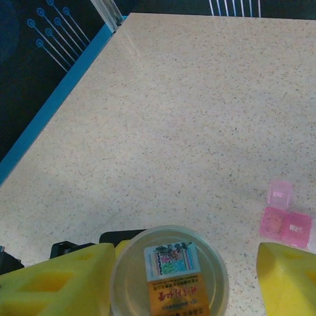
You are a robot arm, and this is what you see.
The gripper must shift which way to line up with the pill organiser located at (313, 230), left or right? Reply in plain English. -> Right.
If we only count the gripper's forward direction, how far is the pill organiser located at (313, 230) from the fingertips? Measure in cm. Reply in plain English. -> 17.1 cm ahead.
